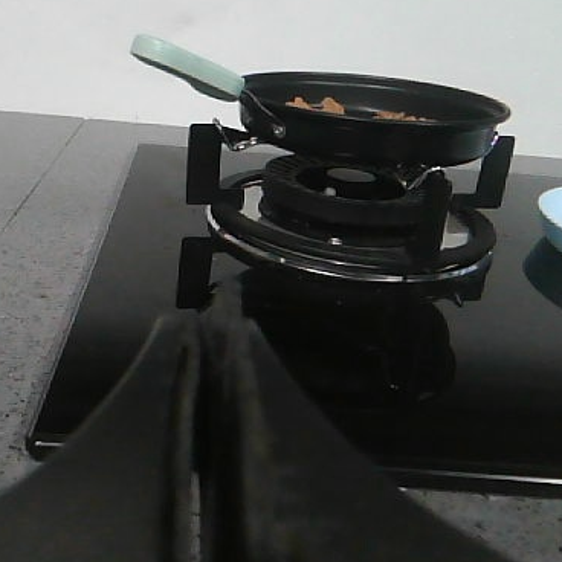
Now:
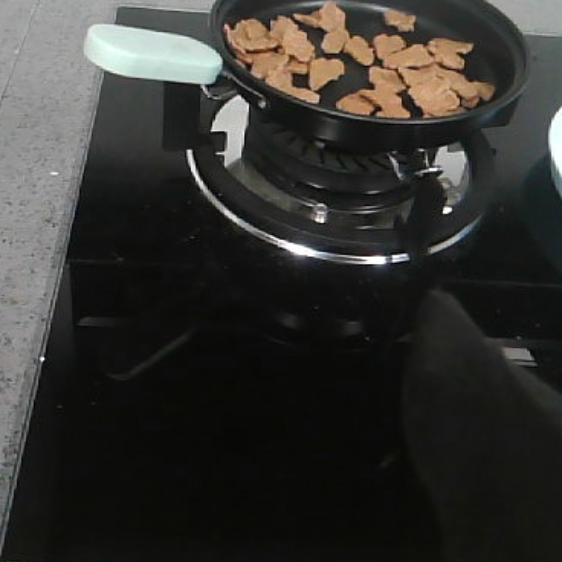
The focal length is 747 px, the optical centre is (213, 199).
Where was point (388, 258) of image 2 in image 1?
[403, 278]
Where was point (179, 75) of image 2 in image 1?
[210, 78]
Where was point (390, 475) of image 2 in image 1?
[429, 410]
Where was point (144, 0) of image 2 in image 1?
[161, 142]
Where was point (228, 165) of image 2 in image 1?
[246, 216]
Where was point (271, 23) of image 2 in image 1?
hidden
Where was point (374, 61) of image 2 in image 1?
hidden
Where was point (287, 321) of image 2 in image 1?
[311, 313]
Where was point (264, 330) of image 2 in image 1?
[290, 318]
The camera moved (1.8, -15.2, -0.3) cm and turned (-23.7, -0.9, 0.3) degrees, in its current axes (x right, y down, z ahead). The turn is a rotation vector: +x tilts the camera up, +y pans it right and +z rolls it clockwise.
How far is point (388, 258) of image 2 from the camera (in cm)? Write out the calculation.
In image 1: (403, 278)
Lens distortion: small
Corrected for the turn = (403, 278) rotated by (23.7, 0.9, -0.3) degrees = (424, -40)
Shift in y = -40 - 258 = -298 px
Pixels from centre = -40 - 199 = -239 px
Depth = (focal length · move down - pixels from centre · move ahead) / shift = (747 · (-15.2) - (-239) · (-0.3)) / (-298) = (-11354.4 - 71.7) / (-298) = -11426.1 / (-298) = 38.3 cm
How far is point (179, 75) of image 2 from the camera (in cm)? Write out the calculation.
In image 1: (210, 78)
Lens distortion: small
Corrected for the turn = (210, 78) rotated by (23.7, 0.9, -0.3) degrees = (221, -284)
Shift in y = -284 - 75 = -359 px
Pixels from centre = -284 - 199 = -483 px
Depth = (focal length · move down - pixels from centre · move ahead) / shift = (747 · (-15.2) - (-483) · (-0.3)) / (-359) = (-11354.4 - 144.9) / (-359) = -11499.3 / (-359) = 32.0 cm
